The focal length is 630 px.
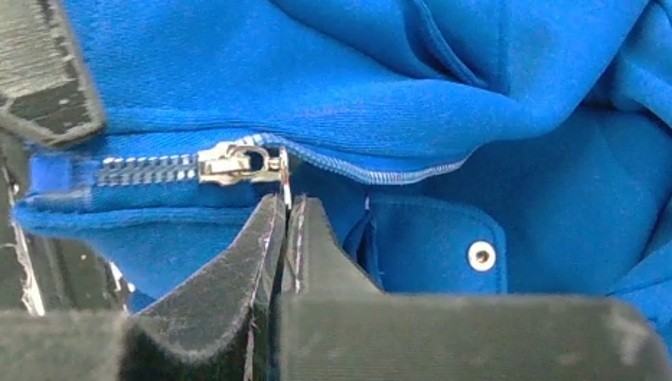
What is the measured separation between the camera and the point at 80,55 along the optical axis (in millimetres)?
127

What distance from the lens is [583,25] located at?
0.294 meters

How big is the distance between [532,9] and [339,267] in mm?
238

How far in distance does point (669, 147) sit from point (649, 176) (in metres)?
0.018

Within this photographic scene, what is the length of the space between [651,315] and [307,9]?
0.768 feet

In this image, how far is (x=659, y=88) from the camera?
30.7 cm

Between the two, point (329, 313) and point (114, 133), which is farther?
point (114, 133)

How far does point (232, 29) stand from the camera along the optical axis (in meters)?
0.161

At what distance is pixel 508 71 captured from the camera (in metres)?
0.262

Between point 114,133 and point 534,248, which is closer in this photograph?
point 114,133

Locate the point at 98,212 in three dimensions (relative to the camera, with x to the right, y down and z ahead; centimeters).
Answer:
(-5.3, 0.5, 14.0)

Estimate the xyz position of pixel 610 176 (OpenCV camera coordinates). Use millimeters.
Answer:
(147, -8, 340)

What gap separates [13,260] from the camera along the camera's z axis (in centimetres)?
42.1

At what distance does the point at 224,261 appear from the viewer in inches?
3.97

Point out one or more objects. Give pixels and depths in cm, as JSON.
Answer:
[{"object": "zipper", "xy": [143, 171], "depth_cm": 14.0}, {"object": "slider", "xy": [234, 165], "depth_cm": 14.6}]

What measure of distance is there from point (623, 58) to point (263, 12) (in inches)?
8.61

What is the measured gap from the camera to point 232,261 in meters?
0.100

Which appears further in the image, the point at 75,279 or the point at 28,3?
the point at 75,279
